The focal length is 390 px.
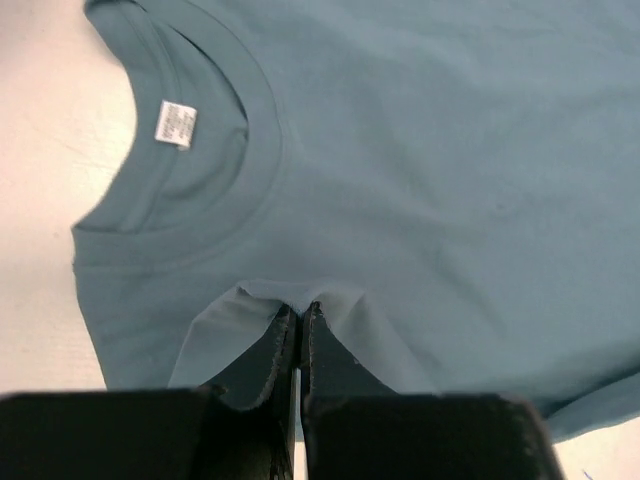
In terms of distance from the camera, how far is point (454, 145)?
28.9 centimetres

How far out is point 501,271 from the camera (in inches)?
11.76

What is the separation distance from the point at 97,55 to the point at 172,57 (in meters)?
0.04

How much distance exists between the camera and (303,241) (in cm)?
26.7

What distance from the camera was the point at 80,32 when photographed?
23.8 cm

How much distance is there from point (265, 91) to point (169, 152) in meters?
0.07

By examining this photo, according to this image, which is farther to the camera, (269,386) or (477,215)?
(477,215)

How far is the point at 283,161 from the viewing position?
0.862 ft

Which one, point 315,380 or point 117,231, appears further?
point 117,231

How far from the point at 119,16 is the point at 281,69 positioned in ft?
0.34

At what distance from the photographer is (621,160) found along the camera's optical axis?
321 mm

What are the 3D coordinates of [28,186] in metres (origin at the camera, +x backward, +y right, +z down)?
(-0.234, -0.181, -0.034)

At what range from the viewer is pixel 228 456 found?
0.04 metres

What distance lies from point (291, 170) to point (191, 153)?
0.07 m

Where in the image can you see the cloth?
(300, 295)

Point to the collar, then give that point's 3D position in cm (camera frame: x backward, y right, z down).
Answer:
(200,170), at (-25.1, -8.1, -4.7)

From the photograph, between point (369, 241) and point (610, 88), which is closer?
point (369, 241)

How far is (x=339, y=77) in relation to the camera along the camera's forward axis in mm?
271

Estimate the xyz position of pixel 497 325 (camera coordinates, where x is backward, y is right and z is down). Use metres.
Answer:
(-0.299, 0.132, 0.063)
